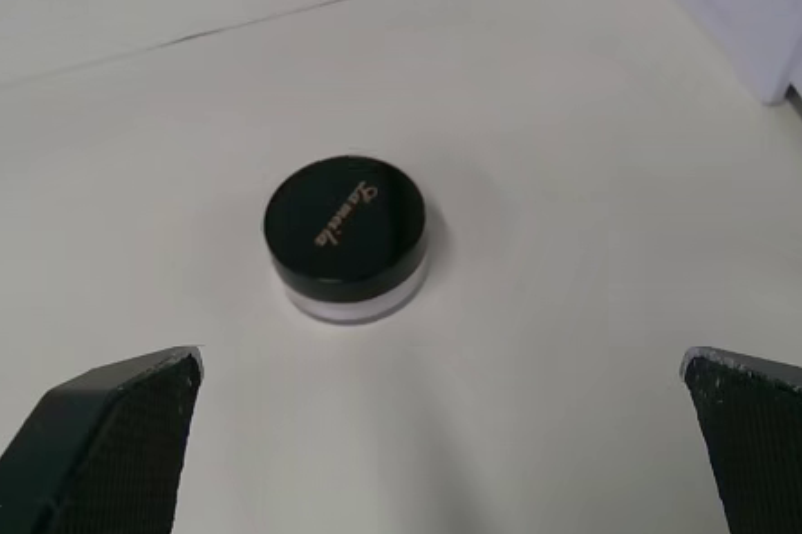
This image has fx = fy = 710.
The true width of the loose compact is 5.5 centimetres.
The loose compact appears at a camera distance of 23.7 centimetres.
